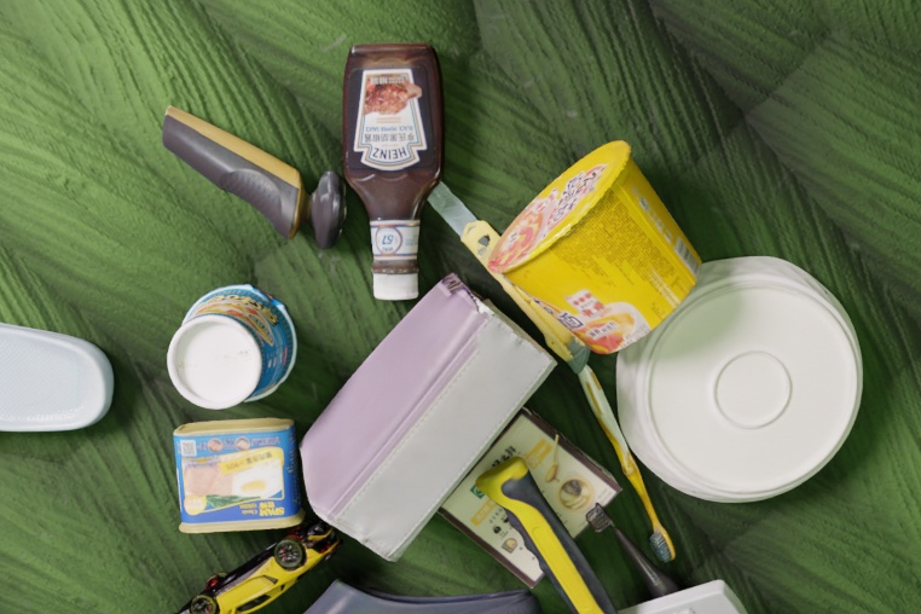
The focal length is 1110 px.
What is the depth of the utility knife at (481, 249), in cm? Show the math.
Opposite edges: (435, 186), (585, 365)
True size across the line of sight ~ 19.0 cm
Apparent size = sqrt((585 - 435)**2 + (365 - 186)**2) = 234 px
Distance = focal length * true size / apparent size = 1110 * 19.0 / 234 = 90.1 cm
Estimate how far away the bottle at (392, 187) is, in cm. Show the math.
Opposite edges: (392, 43), (392, 301)
True size across the line of sight ~ 20.3 cm
Apparent size = 301 - 43 = 258 px
Distance = focal length * true size / apparent size = 1110 * 20.3 / 258 = 87.3 cm
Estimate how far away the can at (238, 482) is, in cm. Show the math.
Opposite edges: (175, 474), (298, 474)
True size across the line of sight ~ 10.1 cm
Apparent size = 298 - 175 = 123 px
Distance = focal length * true size / apparent size = 1110 * 10.1 / 123 = 91.1 cm
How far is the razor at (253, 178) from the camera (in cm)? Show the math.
Opposite edges: (162, 143), (346, 216)
True size across the line of sight ~ 15.6 cm
Apparent size = sqrt((346 - 162)**2 + (216 - 143)**2) = 198 px
Distance = focal length * true size / apparent size = 1110 * 15.6 / 198 = 87.5 cm
